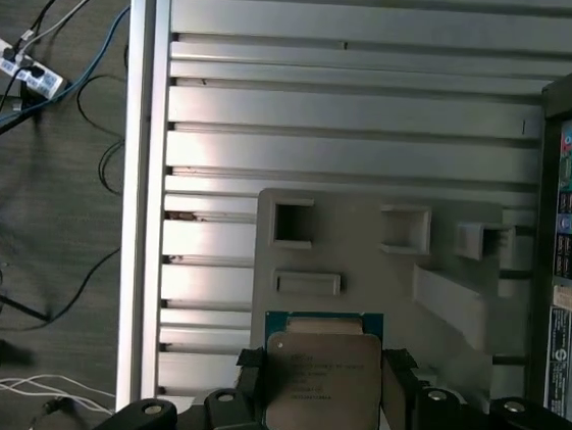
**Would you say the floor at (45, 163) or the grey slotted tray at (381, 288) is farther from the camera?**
The floor

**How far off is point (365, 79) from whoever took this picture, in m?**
0.355 meters

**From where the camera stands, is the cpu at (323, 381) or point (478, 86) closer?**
The cpu at (323, 381)

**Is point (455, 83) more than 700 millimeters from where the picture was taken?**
Nope

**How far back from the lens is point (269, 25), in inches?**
14.0 inches

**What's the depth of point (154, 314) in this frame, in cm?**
36.4 centimeters

